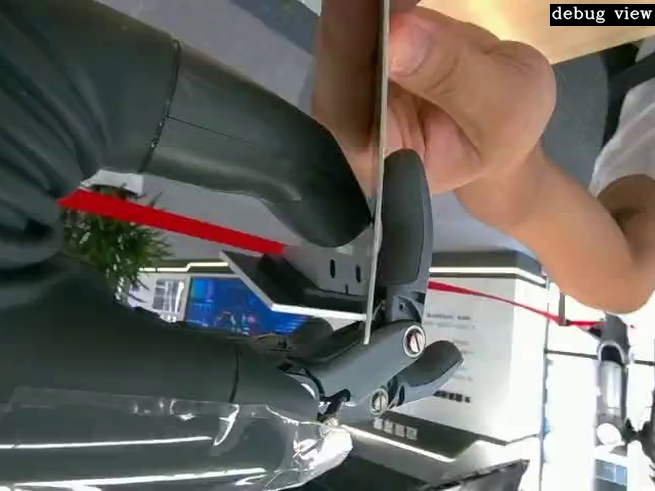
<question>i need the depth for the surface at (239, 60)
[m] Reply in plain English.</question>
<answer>Depth: 1.79 metres.</answer>
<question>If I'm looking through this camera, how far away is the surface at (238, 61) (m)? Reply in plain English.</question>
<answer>I'd say 1.80 metres.</answer>
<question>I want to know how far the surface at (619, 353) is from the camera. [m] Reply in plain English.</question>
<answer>1.44 metres or so.</answer>
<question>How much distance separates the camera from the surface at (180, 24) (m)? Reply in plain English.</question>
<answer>The surface at (180, 24) sits about 1.61 metres away.</answer>
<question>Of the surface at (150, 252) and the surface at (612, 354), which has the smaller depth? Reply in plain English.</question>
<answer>The surface at (612, 354) is closer.</answer>
